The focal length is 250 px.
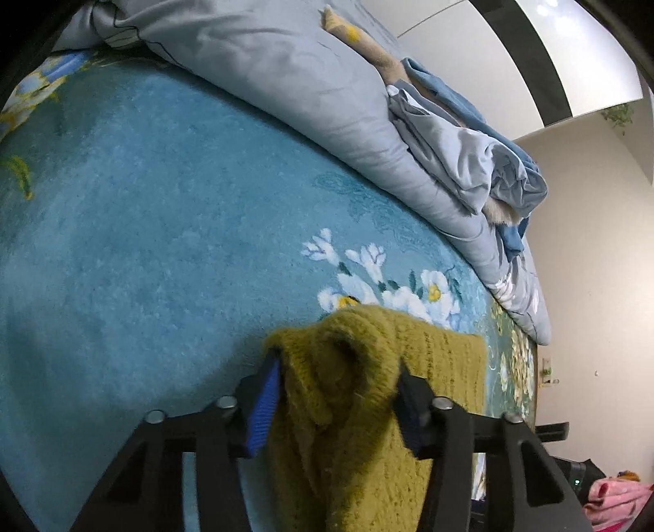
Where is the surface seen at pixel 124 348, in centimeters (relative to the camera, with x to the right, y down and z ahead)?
(-10.2, 3.3, 9.1)

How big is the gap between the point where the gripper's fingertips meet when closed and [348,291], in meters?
0.077

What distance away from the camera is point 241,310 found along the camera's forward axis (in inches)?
5.49

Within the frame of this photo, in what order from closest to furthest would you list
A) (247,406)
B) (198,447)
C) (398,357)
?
(198,447) → (247,406) → (398,357)

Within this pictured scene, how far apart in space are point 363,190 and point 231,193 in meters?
0.138

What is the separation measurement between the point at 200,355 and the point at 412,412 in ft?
0.349

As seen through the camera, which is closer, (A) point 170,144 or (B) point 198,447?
(B) point 198,447

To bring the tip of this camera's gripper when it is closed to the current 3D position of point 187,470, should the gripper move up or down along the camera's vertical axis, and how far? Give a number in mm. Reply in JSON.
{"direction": "down", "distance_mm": 65}

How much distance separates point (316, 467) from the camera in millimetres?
101

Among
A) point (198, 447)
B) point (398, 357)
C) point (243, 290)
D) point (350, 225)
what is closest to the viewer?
point (198, 447)

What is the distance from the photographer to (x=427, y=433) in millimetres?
65

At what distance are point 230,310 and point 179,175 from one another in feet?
0.295

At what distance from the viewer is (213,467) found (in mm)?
47

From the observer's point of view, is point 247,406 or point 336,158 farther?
point 336,158

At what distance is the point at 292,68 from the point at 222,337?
182mm

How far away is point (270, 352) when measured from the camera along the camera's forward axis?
0.366 ft

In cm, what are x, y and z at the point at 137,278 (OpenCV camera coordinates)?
(-9.9, -0.2, 10.2)

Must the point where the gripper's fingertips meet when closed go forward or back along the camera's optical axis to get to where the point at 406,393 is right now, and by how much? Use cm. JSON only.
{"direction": "back", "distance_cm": 4.6}

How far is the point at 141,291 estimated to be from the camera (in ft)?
0.336

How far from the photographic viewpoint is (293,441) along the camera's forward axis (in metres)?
0.109

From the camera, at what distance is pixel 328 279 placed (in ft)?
0.618

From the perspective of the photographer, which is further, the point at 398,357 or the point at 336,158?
the point at 336,158

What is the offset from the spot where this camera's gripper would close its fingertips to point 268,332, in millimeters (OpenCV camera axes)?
(-37, -4, 18)

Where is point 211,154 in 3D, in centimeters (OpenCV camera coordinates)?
(-8.0, -8.7, 14.1)

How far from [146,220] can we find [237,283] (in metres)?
0.067

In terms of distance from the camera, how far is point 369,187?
24.7cm

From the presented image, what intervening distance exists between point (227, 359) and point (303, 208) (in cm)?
12.1
